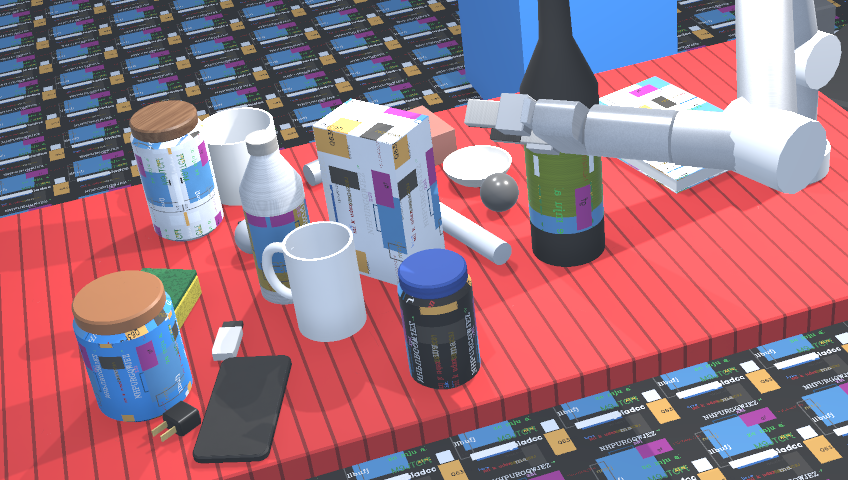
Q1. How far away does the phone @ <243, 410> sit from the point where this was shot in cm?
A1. About 116.7 cm

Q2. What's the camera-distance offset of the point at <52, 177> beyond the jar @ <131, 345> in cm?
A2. About 201.8 cm

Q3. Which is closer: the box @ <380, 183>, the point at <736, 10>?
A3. The point at <736, 10>

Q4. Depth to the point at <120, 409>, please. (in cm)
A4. About 116.9 cm

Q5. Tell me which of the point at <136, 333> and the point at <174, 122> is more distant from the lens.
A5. The point at <174, 122>

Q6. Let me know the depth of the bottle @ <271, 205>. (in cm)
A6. About 125.1 cm

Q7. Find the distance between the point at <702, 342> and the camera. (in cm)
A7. About 119.4 cm

